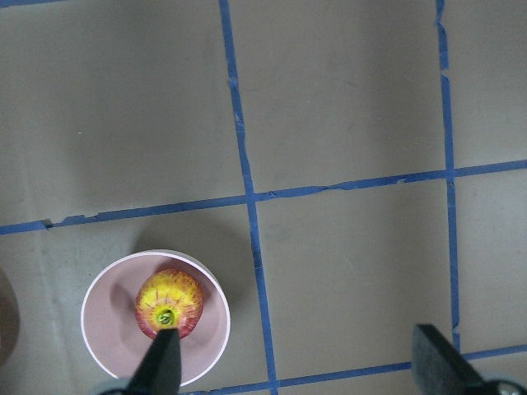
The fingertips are 285 mm off the table.
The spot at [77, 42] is 0 mm above the table.
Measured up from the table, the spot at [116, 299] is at 24 mm.
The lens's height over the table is 432 mm.
